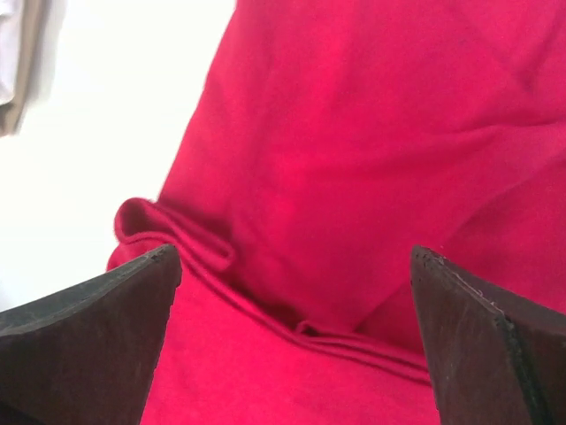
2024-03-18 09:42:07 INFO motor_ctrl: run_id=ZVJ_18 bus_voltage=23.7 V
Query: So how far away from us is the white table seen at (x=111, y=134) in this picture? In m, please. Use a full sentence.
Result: Looking through the camera, the white table seen at (x=111, y=134) is about 0.270 metres away.
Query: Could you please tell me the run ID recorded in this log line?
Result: The run ID in the log line is ZVJ_18.
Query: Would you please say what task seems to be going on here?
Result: Folding or handling red cloth
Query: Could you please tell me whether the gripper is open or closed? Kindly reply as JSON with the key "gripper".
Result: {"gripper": "open"}
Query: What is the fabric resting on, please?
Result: A white surface
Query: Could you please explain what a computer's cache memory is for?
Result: Cache memory keeps frequently used data close to the processor so it can be accessed more quickly.
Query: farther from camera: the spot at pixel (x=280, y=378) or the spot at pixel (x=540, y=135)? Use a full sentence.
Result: Between the spot at pixel (x=280, y=378) and the spot at pixel (x=540, y=135), the one lying at greater depth is the spot at pixel (x=280, y=378).
